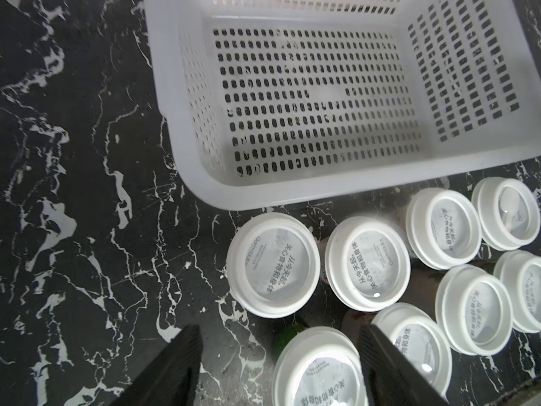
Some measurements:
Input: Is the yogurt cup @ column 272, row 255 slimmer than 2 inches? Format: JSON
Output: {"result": false}
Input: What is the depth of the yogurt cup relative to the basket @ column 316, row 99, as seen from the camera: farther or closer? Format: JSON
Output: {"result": "closer"}
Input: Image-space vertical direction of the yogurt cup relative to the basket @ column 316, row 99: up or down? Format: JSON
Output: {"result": "down"}
